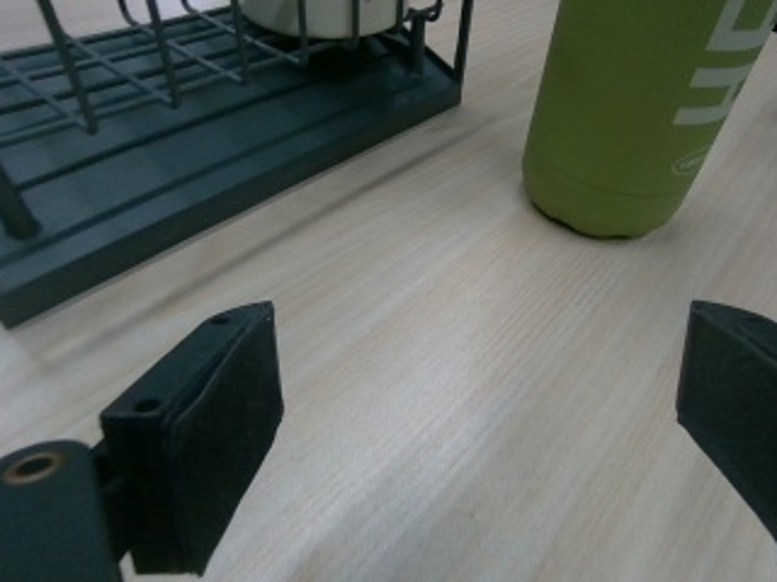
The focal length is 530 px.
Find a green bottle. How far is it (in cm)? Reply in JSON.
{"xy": [651, 59], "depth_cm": 16.3}
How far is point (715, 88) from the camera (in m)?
0.168
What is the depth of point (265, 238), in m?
0.199
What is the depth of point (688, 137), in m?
0.180
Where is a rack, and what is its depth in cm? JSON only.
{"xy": [115, 137], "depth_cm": 19.2}
